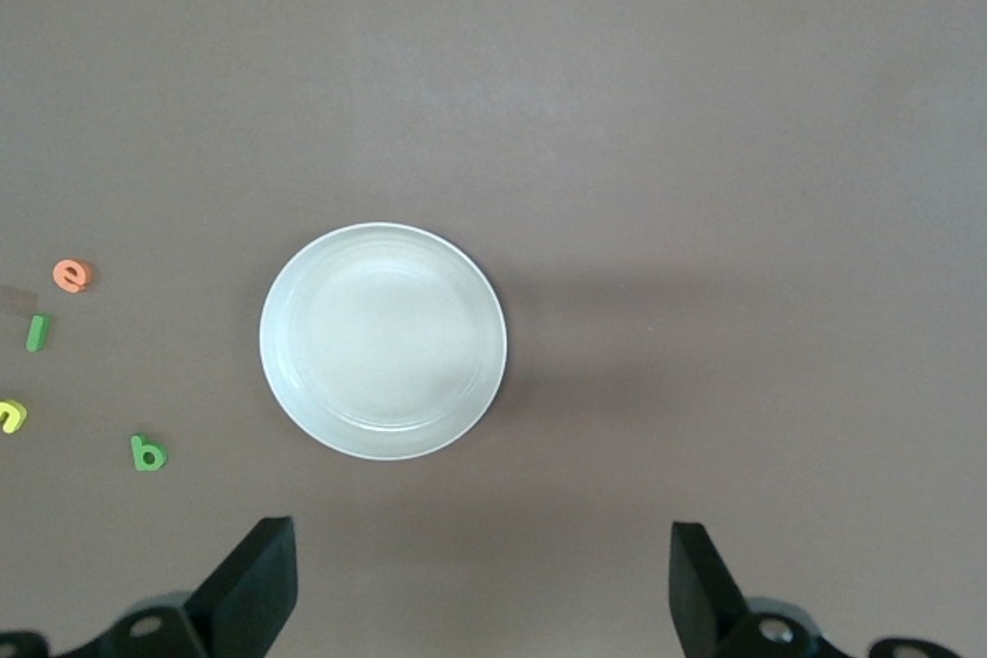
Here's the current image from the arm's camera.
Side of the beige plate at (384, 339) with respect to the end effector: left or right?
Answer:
Left
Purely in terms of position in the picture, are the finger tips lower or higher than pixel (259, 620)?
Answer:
Higher
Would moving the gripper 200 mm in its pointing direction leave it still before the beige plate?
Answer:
Yes
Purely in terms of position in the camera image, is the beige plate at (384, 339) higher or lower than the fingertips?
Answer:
Higher
